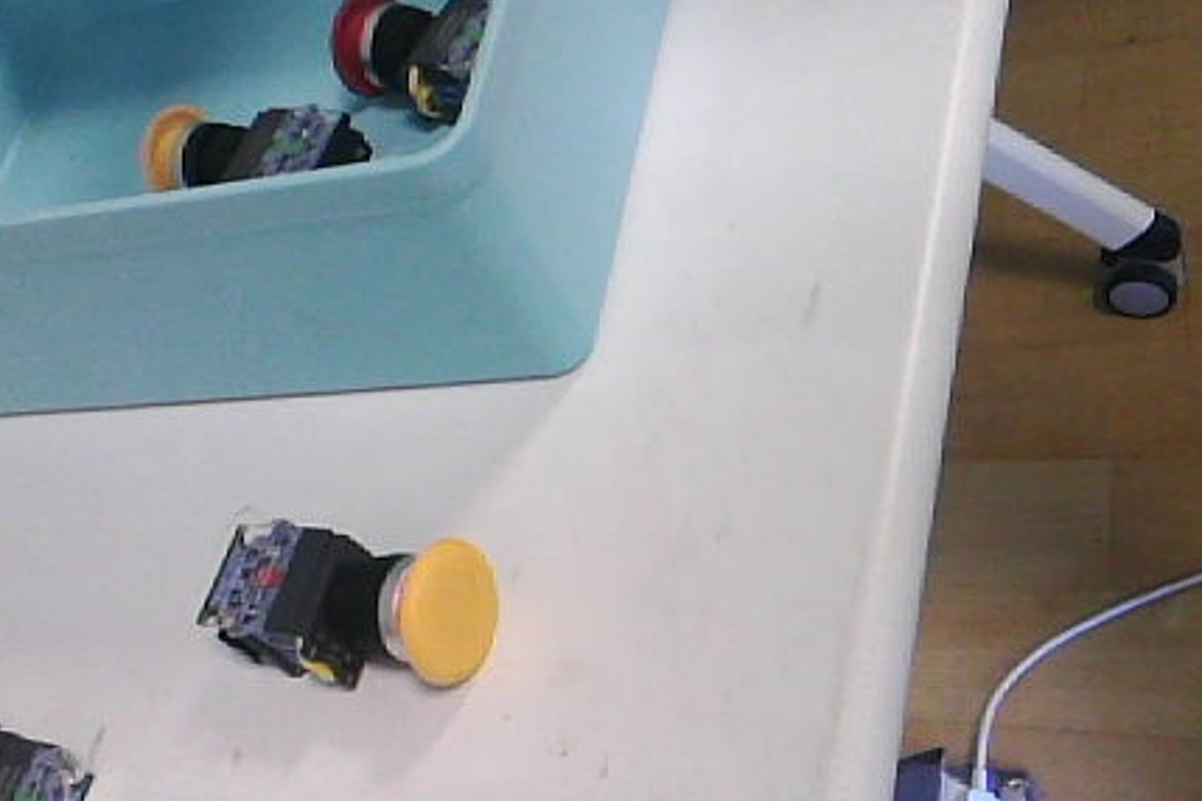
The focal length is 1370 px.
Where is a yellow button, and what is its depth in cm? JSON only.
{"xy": [444, 603], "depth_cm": 34.1}
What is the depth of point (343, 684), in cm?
37.0
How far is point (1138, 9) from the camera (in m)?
1.382
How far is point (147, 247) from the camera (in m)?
0.369
